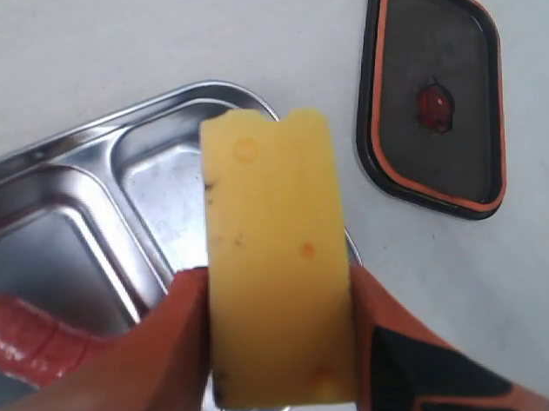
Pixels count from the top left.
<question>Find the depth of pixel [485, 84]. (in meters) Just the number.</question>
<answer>0.407</answer>
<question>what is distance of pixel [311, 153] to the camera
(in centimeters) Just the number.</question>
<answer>11.1</answer>
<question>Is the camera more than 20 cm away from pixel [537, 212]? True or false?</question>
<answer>True</answer>
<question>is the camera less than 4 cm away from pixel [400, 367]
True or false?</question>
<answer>False</answer>
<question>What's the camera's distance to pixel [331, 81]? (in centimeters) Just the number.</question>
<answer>33.2</answer>
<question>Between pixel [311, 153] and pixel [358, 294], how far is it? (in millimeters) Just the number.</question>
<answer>37</answer>
